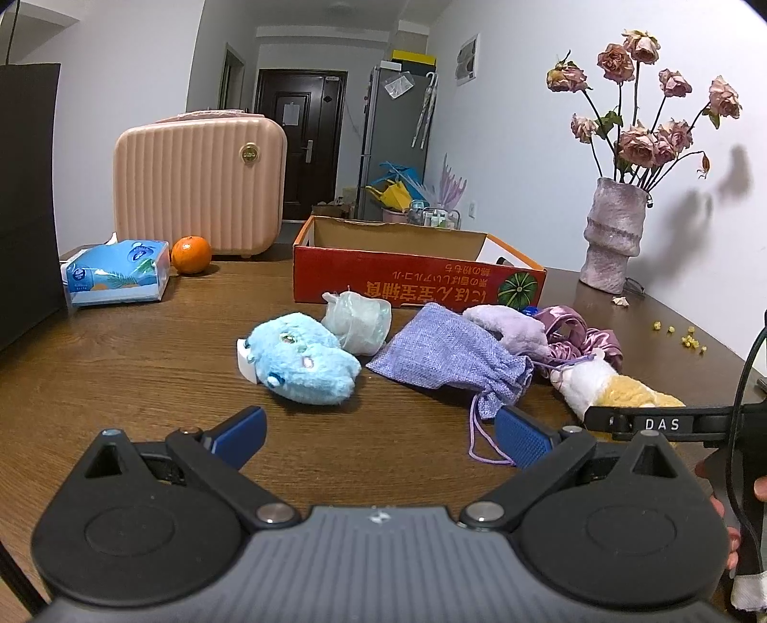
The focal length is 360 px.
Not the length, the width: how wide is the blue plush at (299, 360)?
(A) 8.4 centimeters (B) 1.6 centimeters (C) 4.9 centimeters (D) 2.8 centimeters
(A) 8.4 centimeters
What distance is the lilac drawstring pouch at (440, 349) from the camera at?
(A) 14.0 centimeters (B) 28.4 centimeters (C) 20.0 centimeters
(B) 28.4 centimeters
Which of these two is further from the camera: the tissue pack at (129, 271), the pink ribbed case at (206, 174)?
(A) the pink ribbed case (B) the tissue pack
(A) the pink ribbed case
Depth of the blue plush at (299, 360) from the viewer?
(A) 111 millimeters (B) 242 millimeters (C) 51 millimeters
(B) 242 millimeters
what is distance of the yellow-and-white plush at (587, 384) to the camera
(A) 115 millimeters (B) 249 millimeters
(B) 249 millimeters
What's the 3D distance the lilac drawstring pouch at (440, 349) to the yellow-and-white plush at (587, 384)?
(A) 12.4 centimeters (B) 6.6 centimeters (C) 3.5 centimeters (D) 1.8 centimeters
(A) 12.4 centimeters
